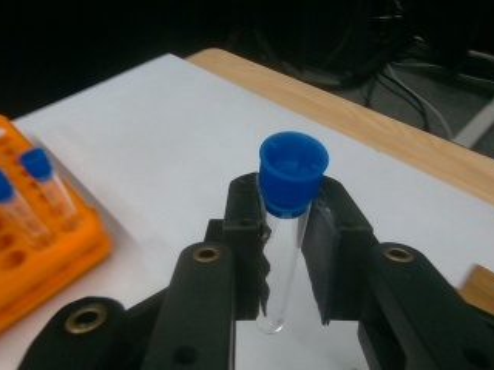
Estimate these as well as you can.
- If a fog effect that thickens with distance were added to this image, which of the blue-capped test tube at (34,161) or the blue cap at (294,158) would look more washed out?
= the blue-capped test tube
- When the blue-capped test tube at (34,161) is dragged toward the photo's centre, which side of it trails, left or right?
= left
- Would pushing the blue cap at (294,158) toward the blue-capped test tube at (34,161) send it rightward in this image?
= no
